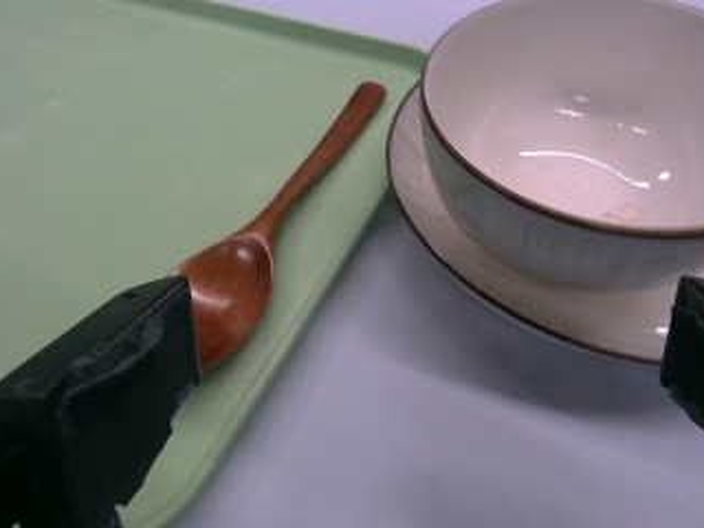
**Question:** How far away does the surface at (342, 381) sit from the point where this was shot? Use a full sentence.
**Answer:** The surface at (342, 381) appears at a camera distance of 17.3 cm.

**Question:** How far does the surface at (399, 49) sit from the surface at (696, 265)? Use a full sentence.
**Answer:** The actual distance between the surface at (696, 265) and the surface at (399, 49) is close to 20.3 cm.

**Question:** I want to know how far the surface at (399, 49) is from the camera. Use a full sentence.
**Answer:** In camera coordinates, the surface at (399, 49) has a depth of 26.8 cm.

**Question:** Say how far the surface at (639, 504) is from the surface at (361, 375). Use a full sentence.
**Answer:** The surface at (639, 504) and the surface at (361, 375) sit about 9.8 cm from each other.

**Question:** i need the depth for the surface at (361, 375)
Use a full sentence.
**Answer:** The distance between the camera and the surface at (361, 375) comes out to 17.4 cm.

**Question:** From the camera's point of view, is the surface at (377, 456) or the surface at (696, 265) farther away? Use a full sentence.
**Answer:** In this photo, of the surface at (696, 265) and the surface at (377, 456), the more distant one is the surface at (377, 456).

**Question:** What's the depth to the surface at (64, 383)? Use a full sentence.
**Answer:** The surface at (64, 383) lies at roughly 6.0 cm from the camera.

